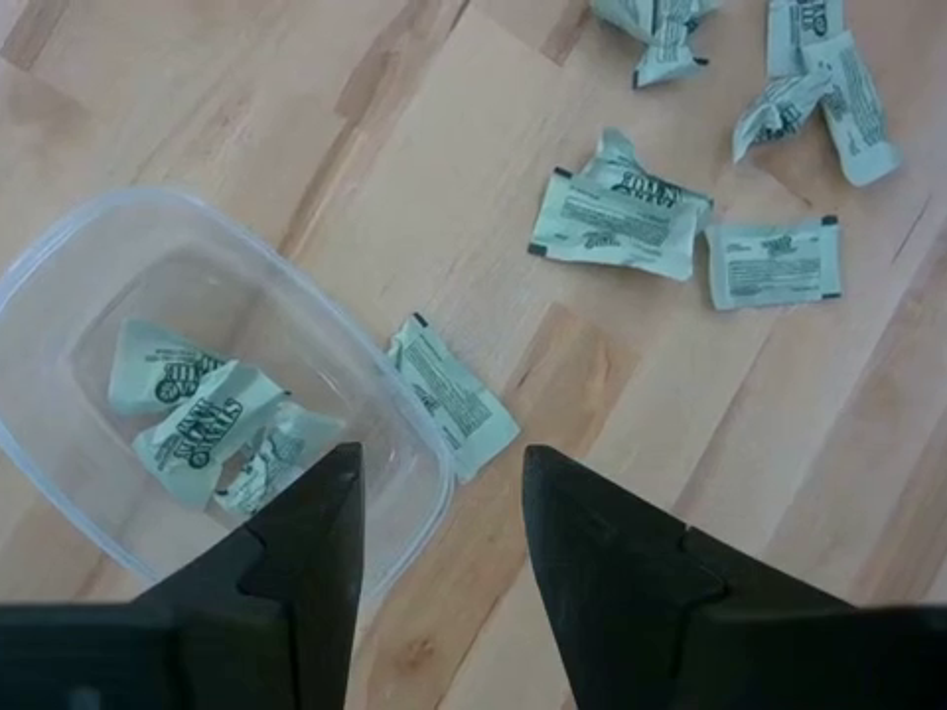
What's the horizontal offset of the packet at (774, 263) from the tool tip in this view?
right 14.6 cm

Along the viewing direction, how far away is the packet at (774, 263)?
25.8 cm

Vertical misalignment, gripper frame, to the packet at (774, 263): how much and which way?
up 0.5 cm

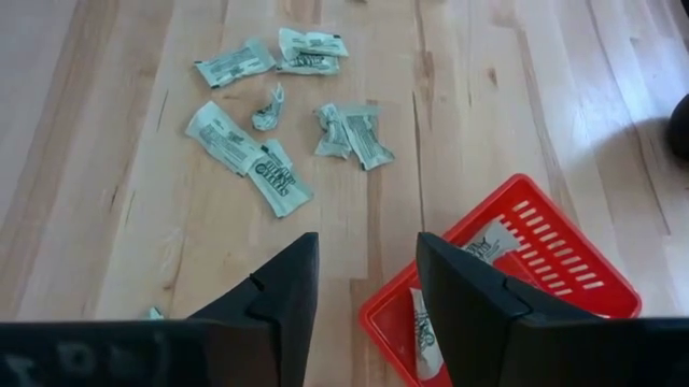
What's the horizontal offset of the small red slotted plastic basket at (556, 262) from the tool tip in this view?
right 14.2 cm

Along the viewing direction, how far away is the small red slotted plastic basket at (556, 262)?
25.0 cm

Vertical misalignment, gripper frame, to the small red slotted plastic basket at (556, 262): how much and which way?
down 8.0 cm

